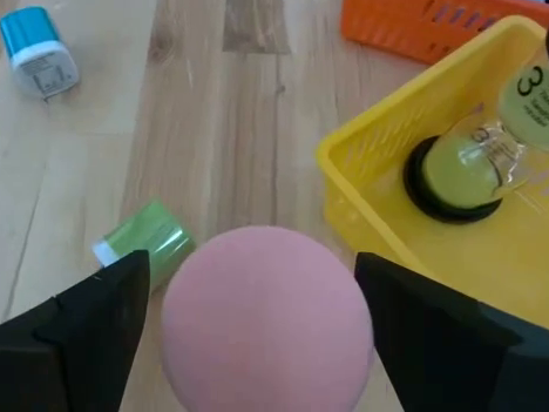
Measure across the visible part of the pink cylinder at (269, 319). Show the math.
Actual size ≈ 4.3 cm
Edges: (162, 319), (370, 319)
Apparent size = 370 - 162 = 208 px
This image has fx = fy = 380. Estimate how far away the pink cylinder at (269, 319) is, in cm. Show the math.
Distance = focal length * actual size / apparent size = 380 * 4.3 / 208 = 7.9 cm
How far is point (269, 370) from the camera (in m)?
0.072
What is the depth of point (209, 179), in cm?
19.6
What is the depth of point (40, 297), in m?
0.177
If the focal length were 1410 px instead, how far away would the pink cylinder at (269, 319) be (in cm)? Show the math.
Distance = focal length * actual size / apparent size = 1410 * 4.3 / 208 = 29.1 cm
